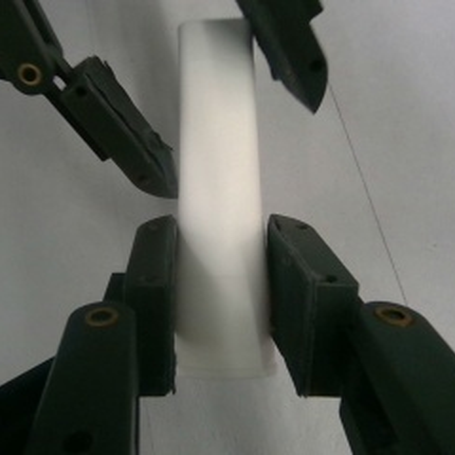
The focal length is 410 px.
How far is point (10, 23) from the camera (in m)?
0.087
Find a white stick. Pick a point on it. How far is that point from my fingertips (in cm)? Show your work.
Where the fingertips would meet: pixel (217, 258), depth ≈ 11.2 cm
White stick: pixel (222, 313), depth ≈ 8.0 cm
Ahead = object depth - fingertip depth = 8.0 - 11.2 = -3.2 cm
Right of the fingertips ≈ -0.1 cm
Down from the fingertips ≈ 0.8 cm
Total distance = √(ahead² + right² + down²) = √((-3.2)² + (-0.1)² + 0.8²) = 3.3 cm
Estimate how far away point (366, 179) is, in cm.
15.1
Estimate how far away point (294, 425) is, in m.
0.130
